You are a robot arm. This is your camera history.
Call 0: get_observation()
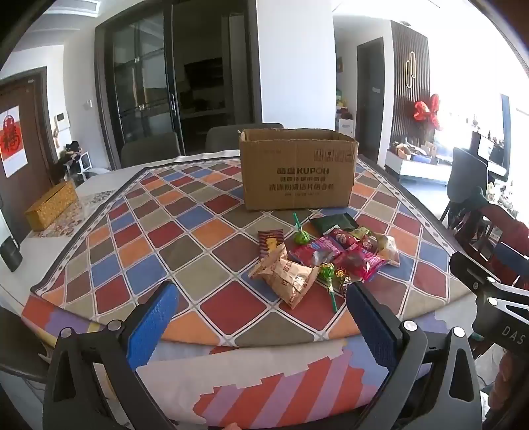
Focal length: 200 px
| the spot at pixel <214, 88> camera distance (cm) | 269.0 |
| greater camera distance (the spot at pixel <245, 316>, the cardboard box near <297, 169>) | cardboard box near <297, 169> |
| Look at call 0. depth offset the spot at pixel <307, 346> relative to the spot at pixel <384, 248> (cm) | -8.6 |
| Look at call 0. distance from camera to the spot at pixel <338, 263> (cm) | 28.3 |
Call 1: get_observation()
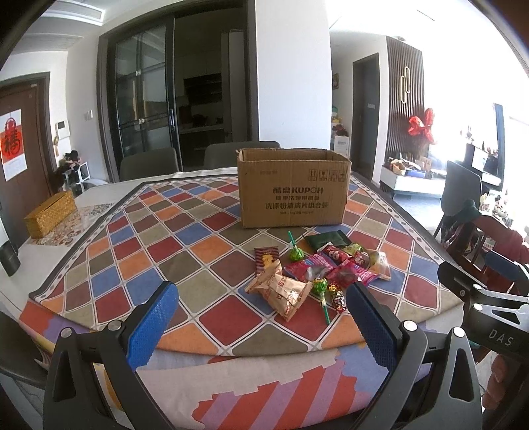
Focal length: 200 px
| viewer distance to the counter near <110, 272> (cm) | 32.1 |
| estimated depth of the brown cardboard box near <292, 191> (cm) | 39.5 |
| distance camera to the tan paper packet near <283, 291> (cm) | 25.7 |
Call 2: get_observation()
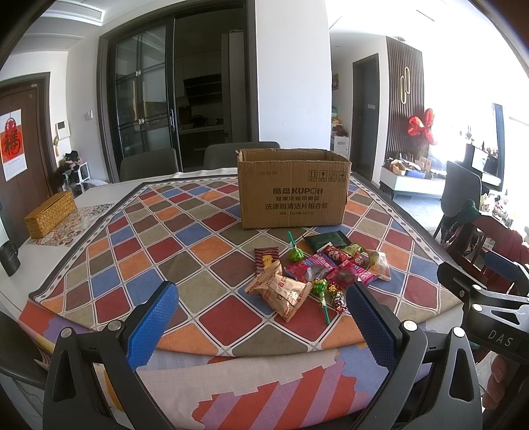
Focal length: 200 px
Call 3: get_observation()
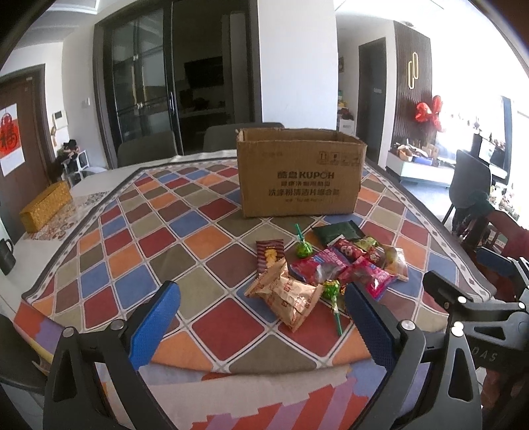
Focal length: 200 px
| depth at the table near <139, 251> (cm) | 32.5 |
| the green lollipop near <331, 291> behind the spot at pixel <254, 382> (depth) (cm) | 7.3 |
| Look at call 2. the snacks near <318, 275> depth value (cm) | 30.5 |
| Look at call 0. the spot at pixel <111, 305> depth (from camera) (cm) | 23.7 |
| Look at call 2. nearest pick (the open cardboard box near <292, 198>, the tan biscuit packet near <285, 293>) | tan biscuit packet |
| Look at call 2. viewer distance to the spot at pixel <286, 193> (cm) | 39.7 |
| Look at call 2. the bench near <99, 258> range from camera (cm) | 35.6 |
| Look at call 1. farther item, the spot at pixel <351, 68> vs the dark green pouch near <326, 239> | spot at pixel <351, 68> |
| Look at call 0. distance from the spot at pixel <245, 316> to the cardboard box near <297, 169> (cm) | 26.9 |
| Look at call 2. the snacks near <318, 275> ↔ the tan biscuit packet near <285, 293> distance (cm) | 7.7 |
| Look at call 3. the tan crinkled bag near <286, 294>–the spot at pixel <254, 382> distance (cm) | 10.4 |
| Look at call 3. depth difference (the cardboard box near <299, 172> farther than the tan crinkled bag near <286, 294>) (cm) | 12.1 |
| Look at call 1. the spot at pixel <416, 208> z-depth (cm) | 207.1 |
